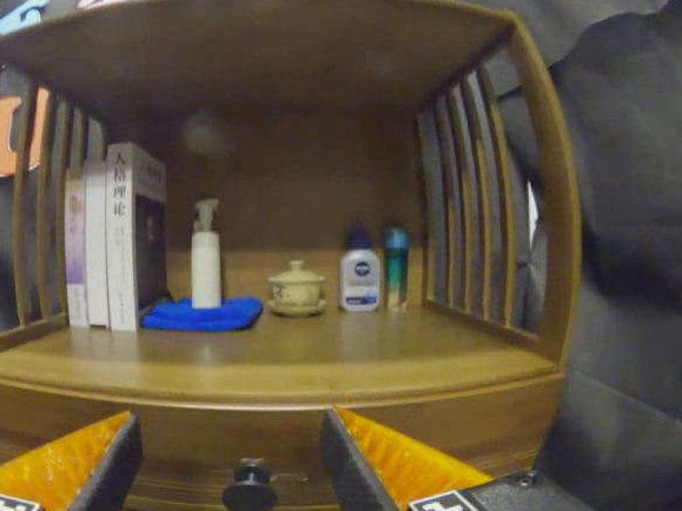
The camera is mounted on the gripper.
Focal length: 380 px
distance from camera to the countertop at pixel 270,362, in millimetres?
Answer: It's about 318 millimetres away.
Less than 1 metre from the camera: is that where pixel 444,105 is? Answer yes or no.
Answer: yes
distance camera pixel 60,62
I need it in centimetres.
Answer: It's 29.9 centimetres away.
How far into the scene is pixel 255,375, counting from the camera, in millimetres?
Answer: 281 millimetres.
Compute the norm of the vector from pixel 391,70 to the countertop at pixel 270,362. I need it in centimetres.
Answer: Roughly 43.8 centimetres in a straight line.
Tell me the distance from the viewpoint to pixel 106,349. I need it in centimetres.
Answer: Approximately 31.3 centimetres.
